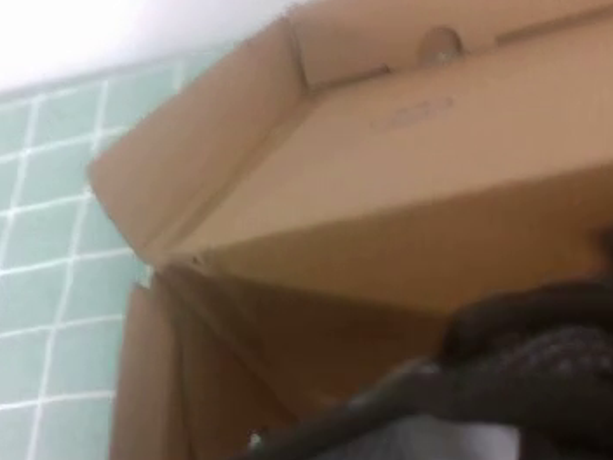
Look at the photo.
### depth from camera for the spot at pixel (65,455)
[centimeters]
Somewhere near 58.2 cm.

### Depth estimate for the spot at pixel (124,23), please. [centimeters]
It's 65.9 cm away.

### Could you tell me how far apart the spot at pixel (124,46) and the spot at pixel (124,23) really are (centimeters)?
Around 1.9 cm.

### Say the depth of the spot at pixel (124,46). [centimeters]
The depth is 67.4 cm.

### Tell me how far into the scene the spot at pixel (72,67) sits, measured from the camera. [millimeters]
Around 694 mm.

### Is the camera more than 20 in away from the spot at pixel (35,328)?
yes

